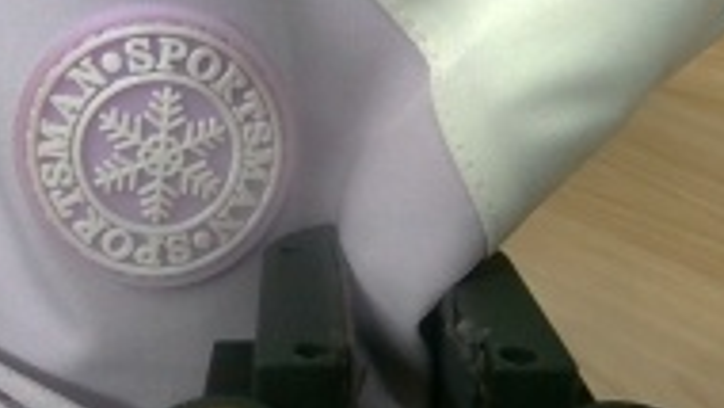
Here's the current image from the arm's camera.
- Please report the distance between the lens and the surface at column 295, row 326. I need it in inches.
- 3.1 in
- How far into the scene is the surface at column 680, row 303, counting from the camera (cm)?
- 27.4 cm
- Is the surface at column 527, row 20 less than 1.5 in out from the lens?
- No
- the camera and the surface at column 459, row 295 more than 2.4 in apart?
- Yes
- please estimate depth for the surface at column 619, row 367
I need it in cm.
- 26.3 cm
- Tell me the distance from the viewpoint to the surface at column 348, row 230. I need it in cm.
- 9.4 cm
